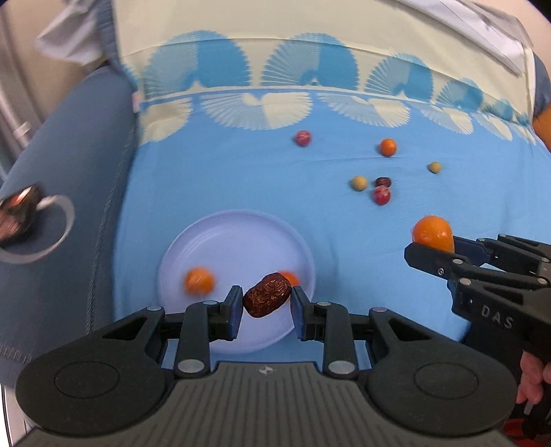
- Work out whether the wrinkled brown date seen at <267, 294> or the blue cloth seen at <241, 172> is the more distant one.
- The blue cloth
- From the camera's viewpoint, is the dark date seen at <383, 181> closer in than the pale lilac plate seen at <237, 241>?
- Nope
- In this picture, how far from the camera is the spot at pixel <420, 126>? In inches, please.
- Around 21.8 inches
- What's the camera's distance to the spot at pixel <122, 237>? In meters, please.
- Around 0.344 meters
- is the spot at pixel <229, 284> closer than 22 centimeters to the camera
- Nope
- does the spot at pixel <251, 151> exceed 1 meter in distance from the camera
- Nope
